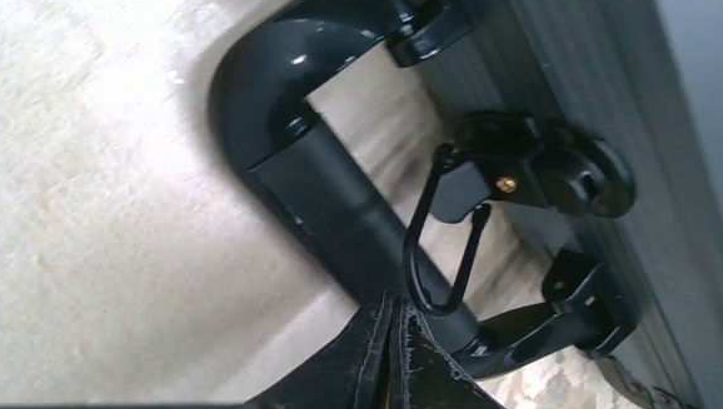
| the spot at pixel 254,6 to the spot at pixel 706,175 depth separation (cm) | 4.0 |
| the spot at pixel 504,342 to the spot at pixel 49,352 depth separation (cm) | 3.9 |
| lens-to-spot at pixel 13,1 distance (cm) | 12.1 |
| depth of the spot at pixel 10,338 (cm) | 13.1 |
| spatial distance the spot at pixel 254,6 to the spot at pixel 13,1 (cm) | 5.2 |
